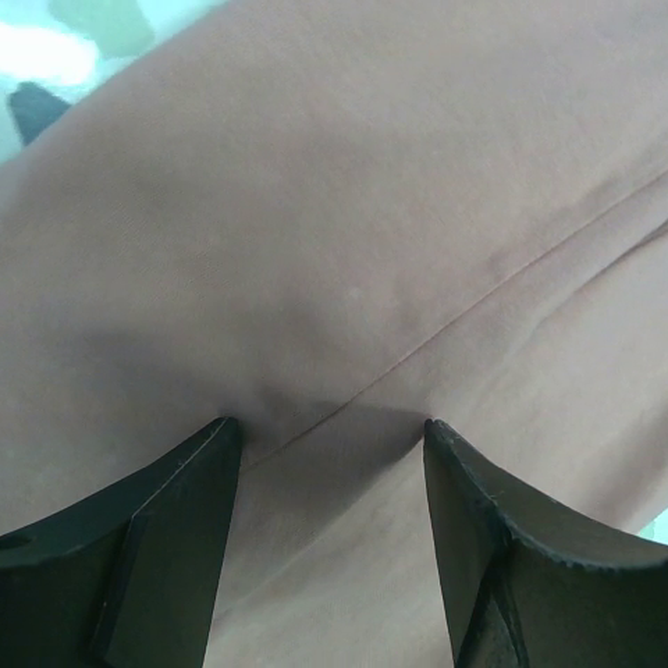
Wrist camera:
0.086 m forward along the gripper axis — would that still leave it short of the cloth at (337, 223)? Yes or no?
no
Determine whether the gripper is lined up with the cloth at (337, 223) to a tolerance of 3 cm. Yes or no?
no
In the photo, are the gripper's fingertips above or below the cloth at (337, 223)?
below
